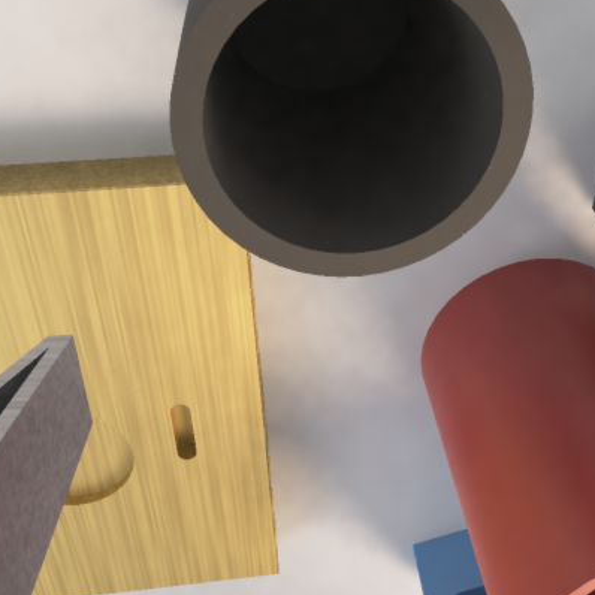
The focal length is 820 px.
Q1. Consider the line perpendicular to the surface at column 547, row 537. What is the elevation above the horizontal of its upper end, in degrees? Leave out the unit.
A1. 0

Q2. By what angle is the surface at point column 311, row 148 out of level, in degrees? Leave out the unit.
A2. 89

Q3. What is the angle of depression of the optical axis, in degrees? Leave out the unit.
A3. 55

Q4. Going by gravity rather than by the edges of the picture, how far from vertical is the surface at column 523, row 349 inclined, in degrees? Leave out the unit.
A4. 0

